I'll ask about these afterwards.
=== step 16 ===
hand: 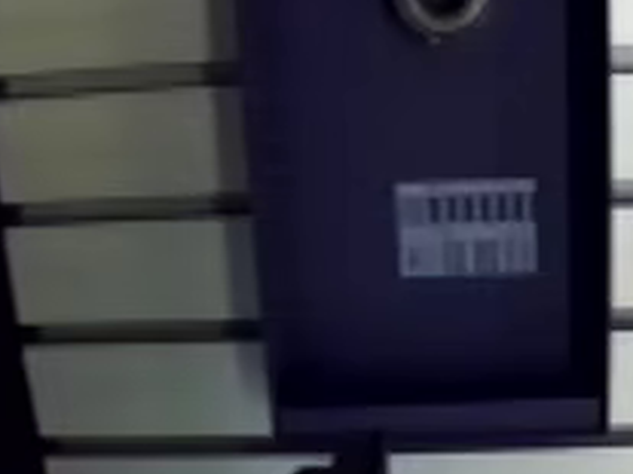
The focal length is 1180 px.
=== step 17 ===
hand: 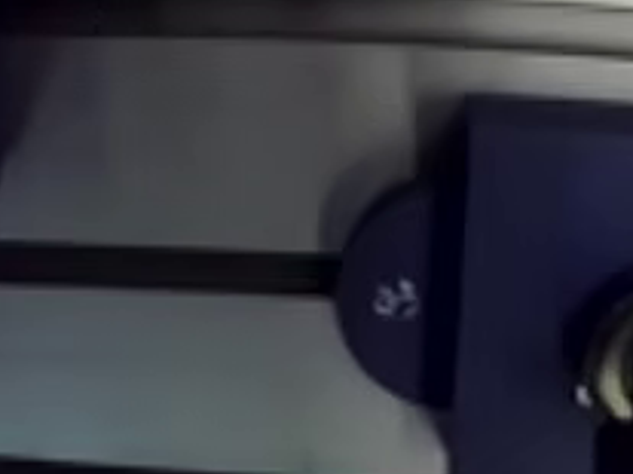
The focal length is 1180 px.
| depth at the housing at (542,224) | 191 mm. |
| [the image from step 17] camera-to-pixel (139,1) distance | 216 mm. |
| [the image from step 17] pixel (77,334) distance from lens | 235 mm. |
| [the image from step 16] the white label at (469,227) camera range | 428 mm. |
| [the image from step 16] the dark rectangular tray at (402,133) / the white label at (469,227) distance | 43 mm. |
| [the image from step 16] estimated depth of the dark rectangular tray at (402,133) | 421 mm. |
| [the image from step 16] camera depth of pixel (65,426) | 478 mm. |
